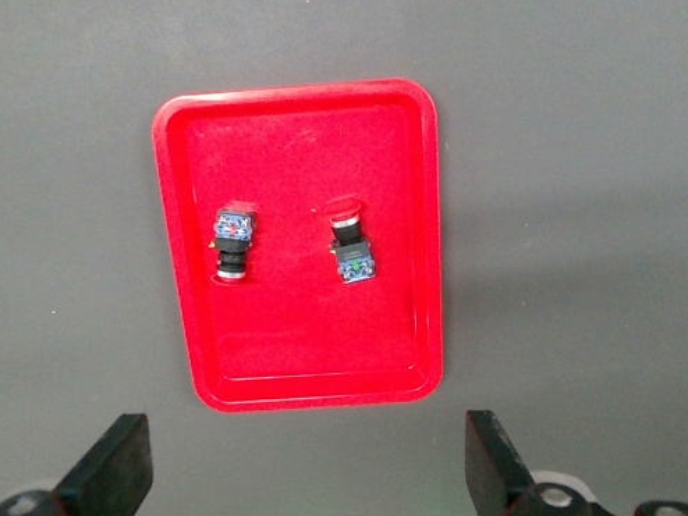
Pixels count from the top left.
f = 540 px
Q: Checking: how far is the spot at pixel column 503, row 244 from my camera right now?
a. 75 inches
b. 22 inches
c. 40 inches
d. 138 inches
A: b
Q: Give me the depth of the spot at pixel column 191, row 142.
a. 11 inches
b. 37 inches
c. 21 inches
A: c
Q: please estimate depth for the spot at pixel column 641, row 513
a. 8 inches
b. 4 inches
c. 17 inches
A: b
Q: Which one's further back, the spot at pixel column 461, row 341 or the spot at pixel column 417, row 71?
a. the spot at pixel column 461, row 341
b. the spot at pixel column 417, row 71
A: a
